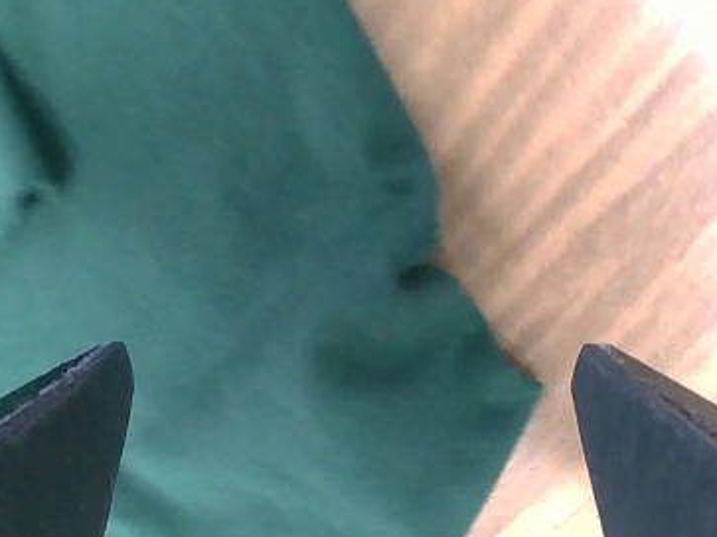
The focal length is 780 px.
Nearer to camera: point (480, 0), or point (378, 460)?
Point (480, 0).

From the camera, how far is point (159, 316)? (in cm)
19cm.

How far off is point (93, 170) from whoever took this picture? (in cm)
18cm.

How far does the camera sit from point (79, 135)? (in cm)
18cm.

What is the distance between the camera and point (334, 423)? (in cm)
18cm.

